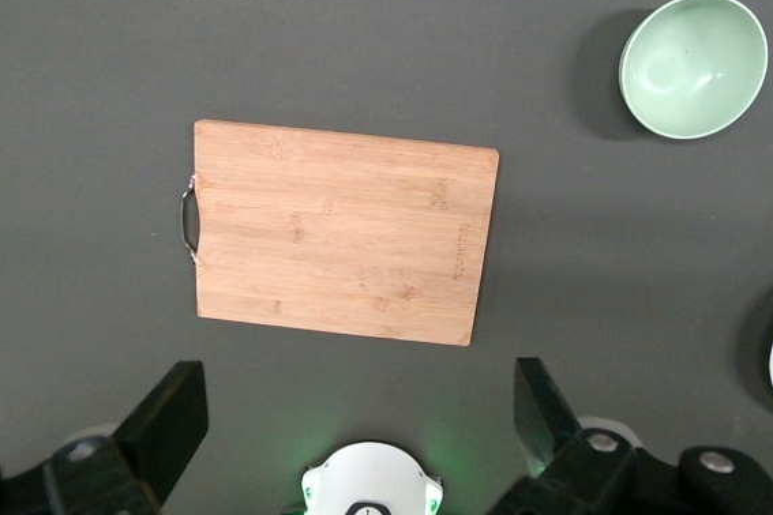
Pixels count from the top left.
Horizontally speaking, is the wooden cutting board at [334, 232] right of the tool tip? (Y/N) N.
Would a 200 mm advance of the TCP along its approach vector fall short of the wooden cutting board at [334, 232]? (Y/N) Y.
